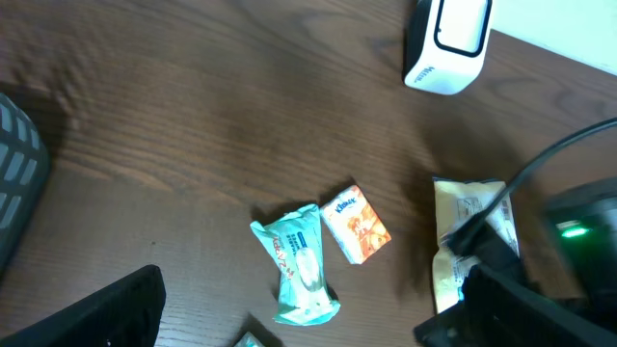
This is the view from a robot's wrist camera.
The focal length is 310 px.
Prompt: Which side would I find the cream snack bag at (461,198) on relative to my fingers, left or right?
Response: right

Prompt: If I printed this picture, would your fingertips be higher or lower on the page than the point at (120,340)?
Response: higher

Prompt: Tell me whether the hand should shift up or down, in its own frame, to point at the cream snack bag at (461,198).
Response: down

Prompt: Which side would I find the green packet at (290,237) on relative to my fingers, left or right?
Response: left

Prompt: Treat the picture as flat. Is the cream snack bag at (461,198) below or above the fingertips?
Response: above

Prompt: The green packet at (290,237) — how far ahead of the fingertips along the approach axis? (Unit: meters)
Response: 0.184 m

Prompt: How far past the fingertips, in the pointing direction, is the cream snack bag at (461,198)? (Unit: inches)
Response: 10.0 in

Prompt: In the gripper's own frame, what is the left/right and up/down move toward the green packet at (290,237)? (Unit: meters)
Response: 0.020 m left; 0.124 m down

